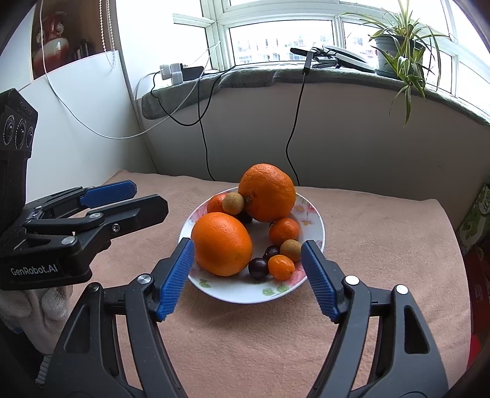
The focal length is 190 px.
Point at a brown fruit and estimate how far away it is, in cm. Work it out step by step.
Pixel: (233, 202)
Opposite edges: (223, 201), (243, 205)
Apparent size = √((243 - 223)² + (205 - 201)²) = 20 px
Real size ≈ 2.5 cm
Distance from the camera = focal length × real size / apparent size = 190 × 2.5 / 20 = 23.8 cm
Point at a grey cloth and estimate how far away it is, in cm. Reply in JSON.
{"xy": [250, 76], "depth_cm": 35.5}
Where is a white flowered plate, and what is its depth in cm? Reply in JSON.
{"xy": [240, 289], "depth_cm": 17.7}
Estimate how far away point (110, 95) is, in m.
0.406
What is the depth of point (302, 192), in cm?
31.0
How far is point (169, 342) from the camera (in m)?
0.144
